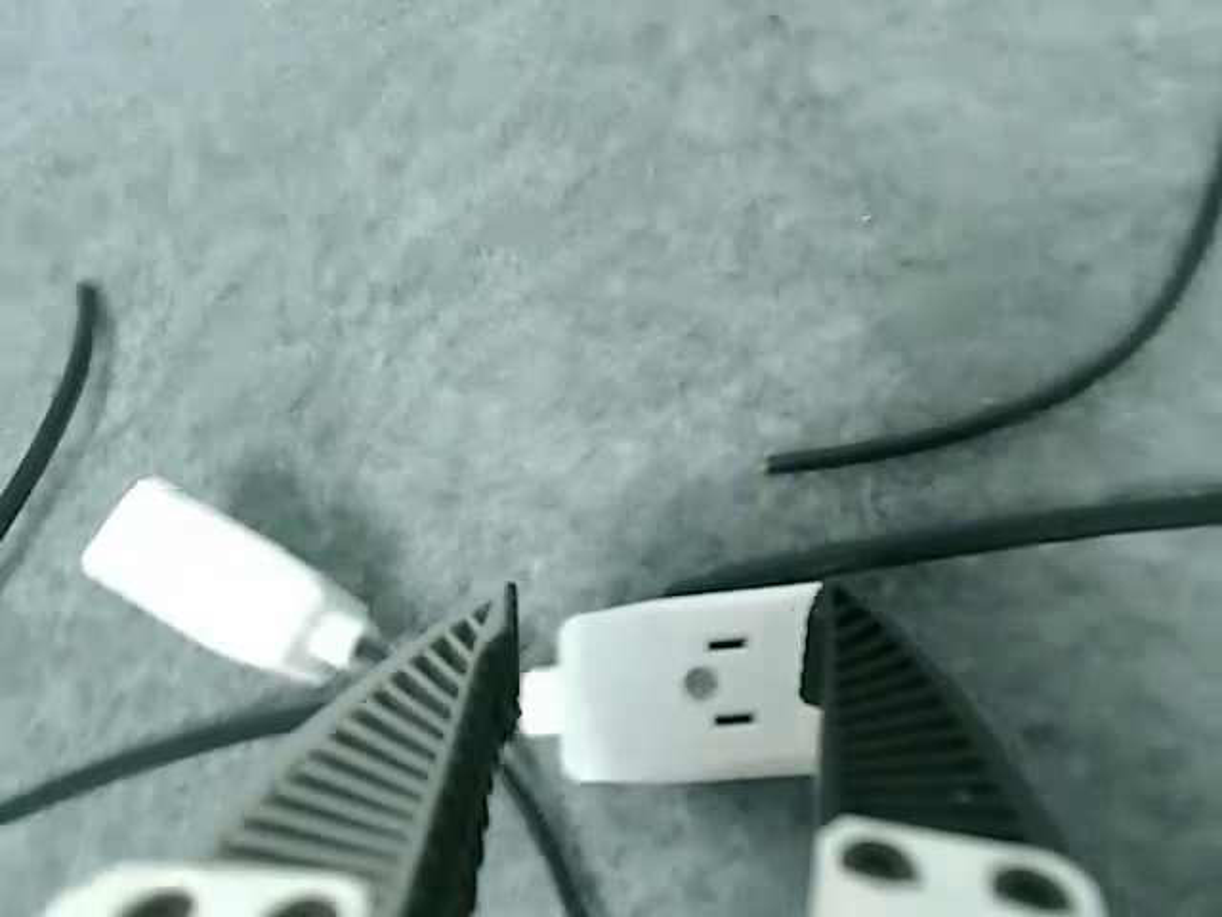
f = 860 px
Input: I'm wondering whether the small white block is less wide than 0.9 cm. Answer yes or no.
Output: No
Input: What size is the small white block along its longest edge? Measure in cm. Reply in plain English.
Output: close to 5.7 cm
Input: Tell me how far it is between the white face-up socket at (690, 684) and the small white block at (214, 579). Measure in cm. Reply in plain English.
Output: Around 9.1 cm.
Input: between the white face-up socket and the small white block which is further from camera
Reply in plain English.
Output: The small white block is more distant.
